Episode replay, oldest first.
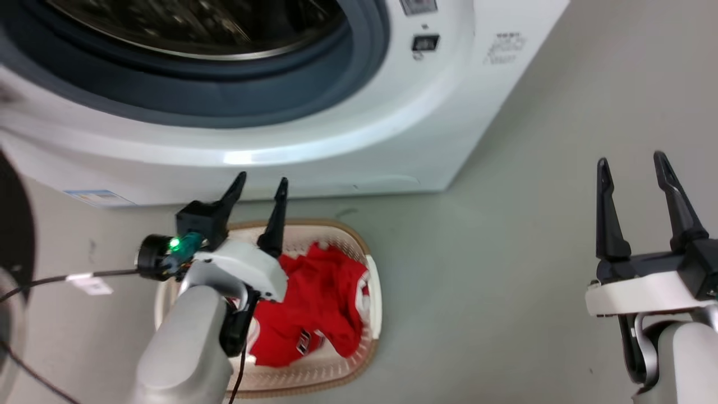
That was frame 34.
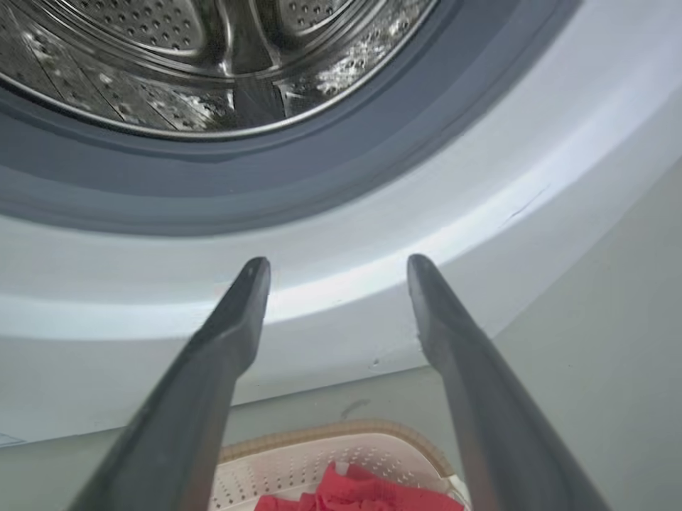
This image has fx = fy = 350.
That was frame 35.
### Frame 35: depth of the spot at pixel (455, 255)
256 mm

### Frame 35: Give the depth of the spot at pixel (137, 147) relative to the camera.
202 mm

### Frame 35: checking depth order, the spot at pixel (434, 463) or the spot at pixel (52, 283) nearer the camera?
the spot at pixel (52, 283)

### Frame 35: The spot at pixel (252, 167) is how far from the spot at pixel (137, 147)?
67 mm

